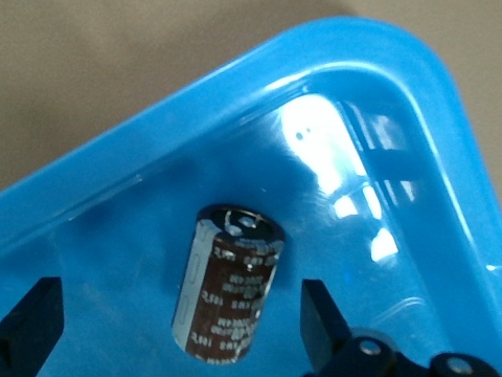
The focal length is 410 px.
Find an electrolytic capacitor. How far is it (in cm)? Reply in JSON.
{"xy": [228, 286], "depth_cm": 12.5}
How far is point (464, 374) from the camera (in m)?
0.093
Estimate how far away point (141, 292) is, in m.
0.157
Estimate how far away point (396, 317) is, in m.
0.166
